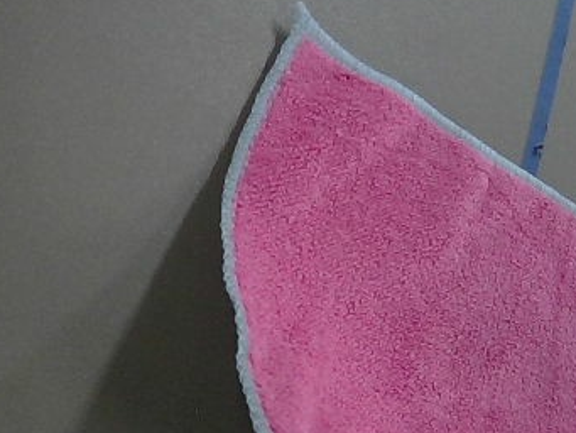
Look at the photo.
Please determine how far apart the surface at [544, 298] and the pink cloth at [463, 389] are. (Unit: mm) No need to be exact. Number only. -> 61
How far back from the lens is the pink cloth at [463, 389], in mm? No need to be exact. Number only. -> 301
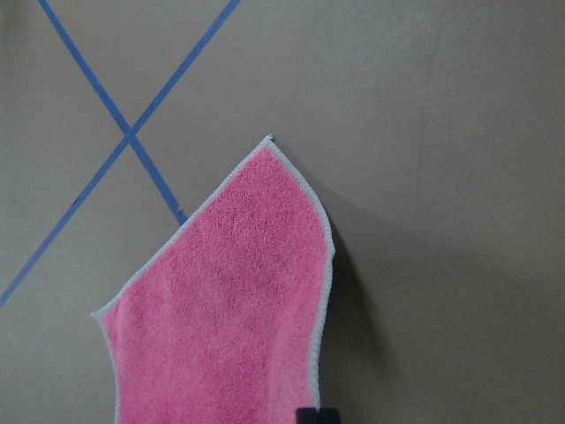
Please determine how far apart the surface at [93, 196] and the pink cloth at [229, 299] are. (Unit: mm) No need to be exact. Number only. -> 204
How far back from the lens is the pink cloth at [229, 299], in mm? No need to be exact. Number only. -> 313
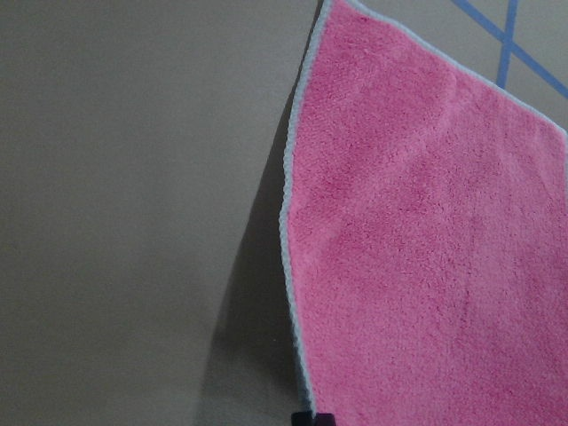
Please determine how far apart the surface at [83, 195] and the surface at [33, 129] are. (Unit: mm) No need to be exact. Number only. -> 33
How far back from the lens is the towel at [426, 248], in mm? No need to be exact. Number only. -> 244
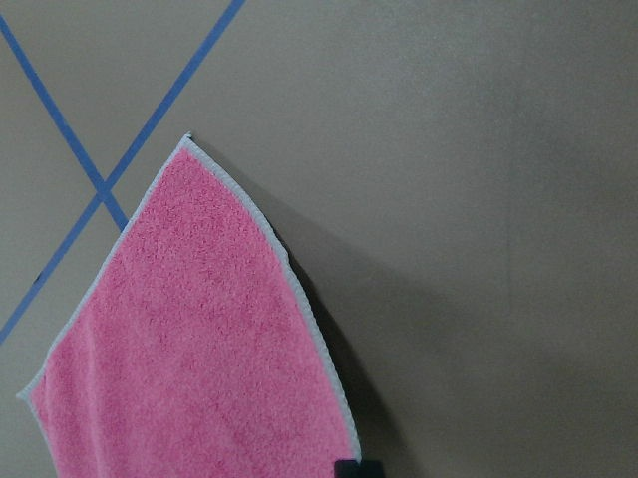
Please determine how far apart the surface at [452, 369] and the towel at [198, 348] are. (Unit: mm) No need to be exact. Number only. -> 145
How far back from the lens is the surface at [385, 421], in mm? No need to be exact. Number only. -> 213
